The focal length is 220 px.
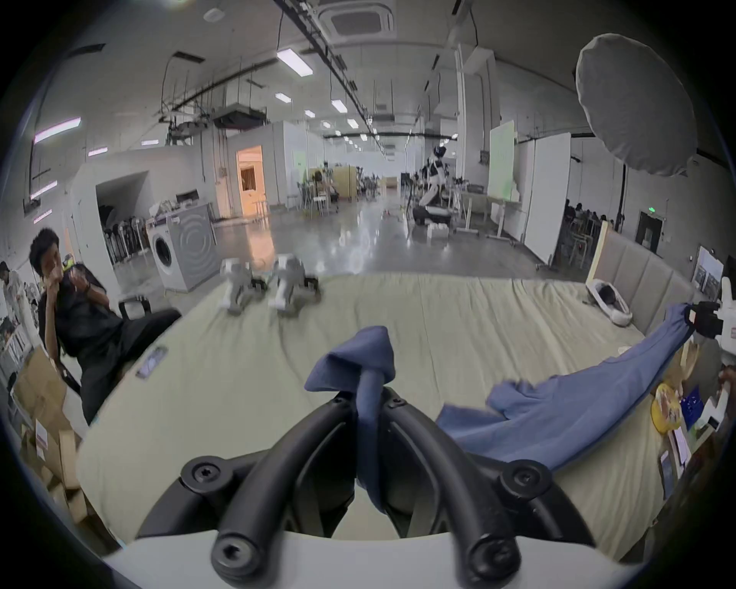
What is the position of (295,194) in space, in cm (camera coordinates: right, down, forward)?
(-222.9, -311.0, 603.9)

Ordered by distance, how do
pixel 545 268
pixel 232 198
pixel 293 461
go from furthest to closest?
pixel 232 198
pixel 545 268
pixel 293 461

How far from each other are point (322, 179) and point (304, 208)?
96.1 cm

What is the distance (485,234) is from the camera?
353.4 centimetres

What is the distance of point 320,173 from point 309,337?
6045 mm

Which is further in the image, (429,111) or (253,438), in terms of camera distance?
(429,111)

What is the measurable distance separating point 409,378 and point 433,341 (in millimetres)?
145

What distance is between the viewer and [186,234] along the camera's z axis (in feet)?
5.372

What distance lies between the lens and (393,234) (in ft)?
11.519

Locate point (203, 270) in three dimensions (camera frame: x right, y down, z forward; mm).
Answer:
(-1803, -272, 1945)

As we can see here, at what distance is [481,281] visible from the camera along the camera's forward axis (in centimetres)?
86.9

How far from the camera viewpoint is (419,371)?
47.9 cm

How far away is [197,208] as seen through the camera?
5.613 feet

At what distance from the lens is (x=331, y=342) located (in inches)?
22.49

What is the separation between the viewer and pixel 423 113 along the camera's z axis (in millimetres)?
5155

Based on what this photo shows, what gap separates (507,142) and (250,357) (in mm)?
4409

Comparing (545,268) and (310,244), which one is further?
(310,244)

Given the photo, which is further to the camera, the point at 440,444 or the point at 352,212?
the point at 352,212

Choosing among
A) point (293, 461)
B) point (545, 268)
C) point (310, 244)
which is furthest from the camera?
point (310, 244)

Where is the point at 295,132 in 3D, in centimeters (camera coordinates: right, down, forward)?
(-229.7, -517.9, 538.2)

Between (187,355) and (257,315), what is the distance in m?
0.275

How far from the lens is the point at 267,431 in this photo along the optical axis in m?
0.337

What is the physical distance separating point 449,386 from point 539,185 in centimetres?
336.5
